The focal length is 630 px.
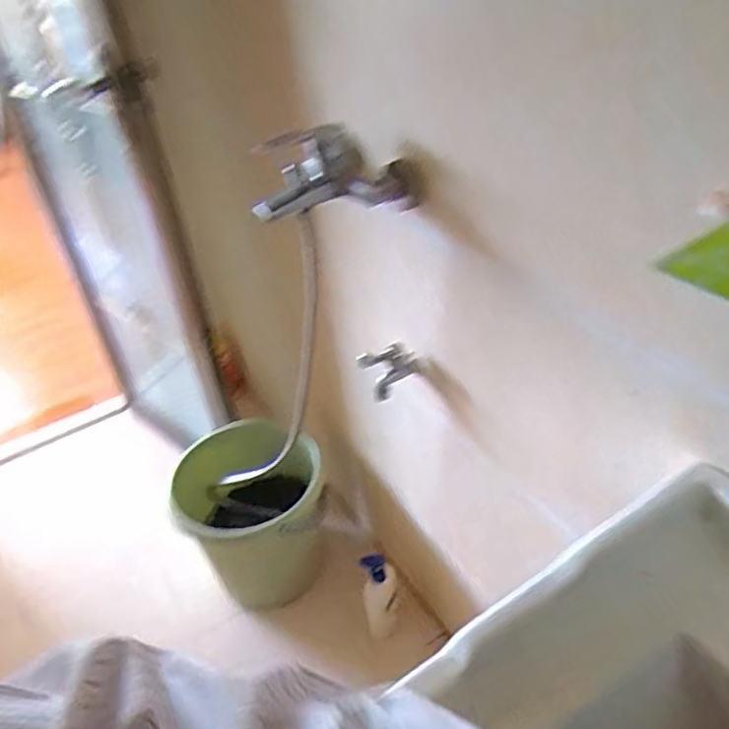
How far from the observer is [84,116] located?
1197 millimetres

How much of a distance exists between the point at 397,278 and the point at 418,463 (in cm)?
38.1

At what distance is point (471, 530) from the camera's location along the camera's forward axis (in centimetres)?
108.0

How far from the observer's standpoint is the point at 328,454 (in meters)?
1.396

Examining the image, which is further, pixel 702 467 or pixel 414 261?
pixel 414 261

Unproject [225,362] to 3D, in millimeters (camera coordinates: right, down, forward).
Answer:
(-438, -8, 1990)

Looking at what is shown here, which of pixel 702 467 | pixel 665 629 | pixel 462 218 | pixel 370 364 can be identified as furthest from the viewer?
pixel 370 364

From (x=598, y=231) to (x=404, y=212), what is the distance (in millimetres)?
252

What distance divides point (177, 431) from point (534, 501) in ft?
4.537

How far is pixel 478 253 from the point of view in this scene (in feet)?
2.605

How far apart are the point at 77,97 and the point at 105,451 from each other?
1123 millimetres

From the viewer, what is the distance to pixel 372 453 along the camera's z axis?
45.27 inches

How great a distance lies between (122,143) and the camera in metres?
1.237

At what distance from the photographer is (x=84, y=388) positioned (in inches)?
82.56

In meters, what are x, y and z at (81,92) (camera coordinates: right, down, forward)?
(-0.485, -0.466, 1.083)

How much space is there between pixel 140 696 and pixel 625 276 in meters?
0.553

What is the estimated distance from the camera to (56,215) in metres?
2.514

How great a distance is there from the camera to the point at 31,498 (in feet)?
6.102

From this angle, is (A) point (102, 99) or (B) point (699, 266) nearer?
(B) point (699, 266)

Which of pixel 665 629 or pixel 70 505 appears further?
pixel 70 505

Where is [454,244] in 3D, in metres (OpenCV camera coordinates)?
(0.114, -0.151, 0.799)

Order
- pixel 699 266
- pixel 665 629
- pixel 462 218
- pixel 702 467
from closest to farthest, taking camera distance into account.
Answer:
1. pixel 699 266
2. pixel 665 629
3. pixel 702 467
4. pixel 462 218

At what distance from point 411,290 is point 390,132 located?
13.93 inches
